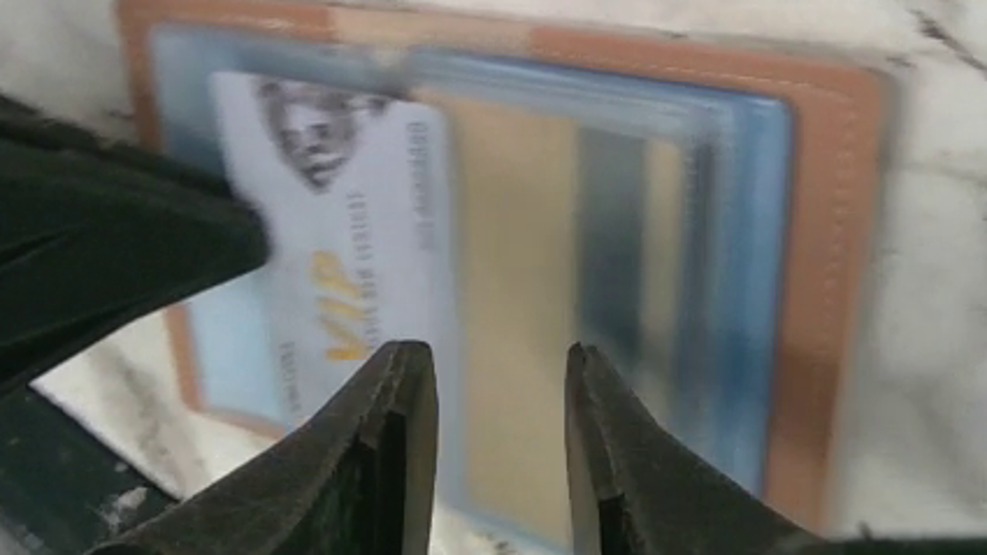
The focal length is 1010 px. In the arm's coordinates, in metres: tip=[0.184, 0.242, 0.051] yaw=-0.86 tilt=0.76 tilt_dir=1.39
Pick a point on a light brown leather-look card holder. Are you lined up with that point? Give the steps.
Light brown leather-look card holder: at (837, 91)
Where the gripper would land, going straight down: (608, 287)
Offset right in the image ≈ 0.037 m
Offset up in the image ≈ 0.038 m
Image right, in the arm's axes = (cos(yaw), sin(yaw)) = (cos(-0.86), sin(-0.86)) = (0.652, -0.758)
Image up, in the arm's axes = (-sin(yaw), cos(yaw)) = (0.758, 0.652)
Move = offset right * image right + offset up * image up = 0.037 * (0.652, -0.758) + 0.038 * (0.758, 0.652) = (0.053, -0.003) m
Target = tip + move = (0.184, 0.242) + (0.053, -0.003) = (0.237, 0.239) m
Length of the move = sqrt(0.053^2 + (-0.003)^2) = 0.053 m
Lined up (within 0.02 m)? 0.053 >= 0.02, so no
